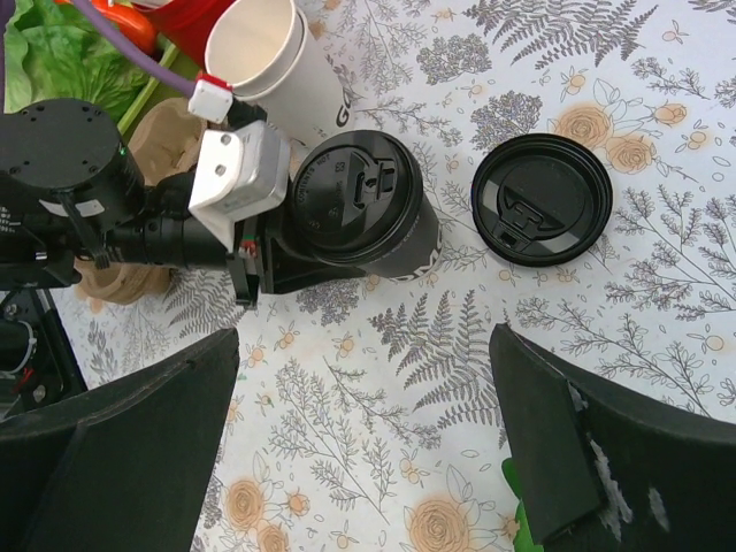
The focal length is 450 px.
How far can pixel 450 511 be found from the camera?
12.36 inches

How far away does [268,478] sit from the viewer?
381 mm

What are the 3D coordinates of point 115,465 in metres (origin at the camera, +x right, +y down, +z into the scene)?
(-0.044, 0.032, 0.078)

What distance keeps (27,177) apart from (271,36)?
0.687 ft

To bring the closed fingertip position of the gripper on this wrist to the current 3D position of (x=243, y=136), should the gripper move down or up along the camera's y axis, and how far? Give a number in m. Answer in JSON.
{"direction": "up", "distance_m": 0.094}

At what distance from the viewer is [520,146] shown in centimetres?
32.1

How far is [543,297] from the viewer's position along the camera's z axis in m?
0.324

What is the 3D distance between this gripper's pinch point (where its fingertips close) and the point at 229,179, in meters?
0.123

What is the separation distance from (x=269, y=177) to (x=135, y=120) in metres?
0.343

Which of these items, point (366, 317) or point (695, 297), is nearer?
point (695, 297)

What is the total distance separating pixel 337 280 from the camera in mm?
403

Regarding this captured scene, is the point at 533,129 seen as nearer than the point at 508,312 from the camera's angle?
No

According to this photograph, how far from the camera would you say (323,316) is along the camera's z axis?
399 millimetres

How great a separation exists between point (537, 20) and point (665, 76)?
11.9cm

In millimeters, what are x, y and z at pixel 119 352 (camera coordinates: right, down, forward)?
(-280, 80, 503)

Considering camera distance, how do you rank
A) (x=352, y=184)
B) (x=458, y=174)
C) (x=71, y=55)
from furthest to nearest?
(x=71, y=55) > (x=458, y=174) > (x=352, y=184)

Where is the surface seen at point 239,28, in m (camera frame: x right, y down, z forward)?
(-0.104, -0.205, 0.362)

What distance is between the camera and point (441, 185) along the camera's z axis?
1.257ft

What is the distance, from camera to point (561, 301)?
0.318m

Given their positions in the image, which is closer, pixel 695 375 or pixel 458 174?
pixel 695 375

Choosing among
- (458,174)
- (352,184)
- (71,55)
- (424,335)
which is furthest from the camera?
(71,55)

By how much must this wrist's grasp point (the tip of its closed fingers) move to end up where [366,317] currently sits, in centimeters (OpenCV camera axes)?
(0.0, 1.2, 23.2)

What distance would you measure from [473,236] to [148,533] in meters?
0.310

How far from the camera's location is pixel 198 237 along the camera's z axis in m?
0.294

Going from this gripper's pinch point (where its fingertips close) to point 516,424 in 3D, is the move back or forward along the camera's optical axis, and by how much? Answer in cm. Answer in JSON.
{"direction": "back", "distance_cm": 2.6}

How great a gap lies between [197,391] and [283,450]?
0.295 meters

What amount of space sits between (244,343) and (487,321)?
0.749 feet
